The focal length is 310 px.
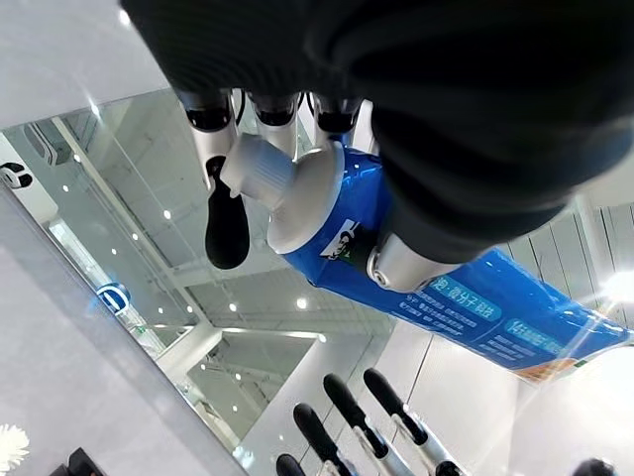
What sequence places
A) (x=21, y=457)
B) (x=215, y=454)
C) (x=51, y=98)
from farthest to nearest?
(x=215, y=454), (x=51, y=98), (x=21, y=457)

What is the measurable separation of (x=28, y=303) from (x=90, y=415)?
168 mm

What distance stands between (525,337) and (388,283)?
0.11 m

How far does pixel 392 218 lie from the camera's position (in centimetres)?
8.6

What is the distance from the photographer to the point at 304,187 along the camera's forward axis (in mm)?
107

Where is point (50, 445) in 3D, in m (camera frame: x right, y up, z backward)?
(-0.346, -0.239, -0.380)

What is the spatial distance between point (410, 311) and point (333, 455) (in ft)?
0.38

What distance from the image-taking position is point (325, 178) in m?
0.11

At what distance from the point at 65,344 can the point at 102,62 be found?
1.417ft

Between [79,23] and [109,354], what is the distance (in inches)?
19.50

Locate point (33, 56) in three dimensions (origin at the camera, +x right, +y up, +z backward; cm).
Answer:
(-41.8, 28.6, -43.0)

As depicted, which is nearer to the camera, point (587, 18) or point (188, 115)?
point (587, 18)

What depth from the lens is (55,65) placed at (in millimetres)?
446

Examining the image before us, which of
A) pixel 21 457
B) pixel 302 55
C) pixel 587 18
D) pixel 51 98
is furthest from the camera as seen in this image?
pixel 51 98

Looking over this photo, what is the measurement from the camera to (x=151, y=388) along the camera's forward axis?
0.47 m

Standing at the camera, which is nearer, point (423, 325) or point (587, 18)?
point (587, 18)

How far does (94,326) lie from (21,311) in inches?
3.23

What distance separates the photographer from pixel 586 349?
169 millimetres

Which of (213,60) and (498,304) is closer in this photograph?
(213,60)

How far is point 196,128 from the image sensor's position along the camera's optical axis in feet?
0.33

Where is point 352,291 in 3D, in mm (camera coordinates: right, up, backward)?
(11, -14, -125)

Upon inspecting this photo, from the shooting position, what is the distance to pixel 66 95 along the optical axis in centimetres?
45.2

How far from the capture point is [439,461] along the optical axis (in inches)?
6.77
